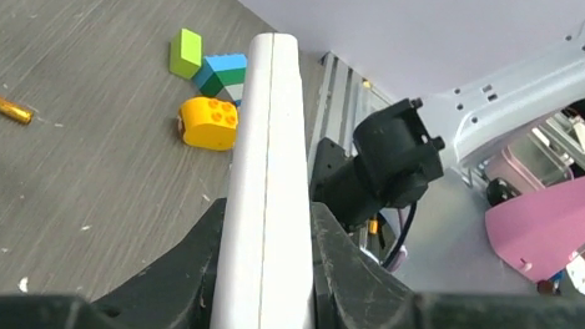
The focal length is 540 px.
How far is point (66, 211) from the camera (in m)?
0.41
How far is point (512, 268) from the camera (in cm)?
79.3
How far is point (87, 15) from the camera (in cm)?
55.0
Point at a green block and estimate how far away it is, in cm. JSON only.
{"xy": [185, 47], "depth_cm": 57.8}
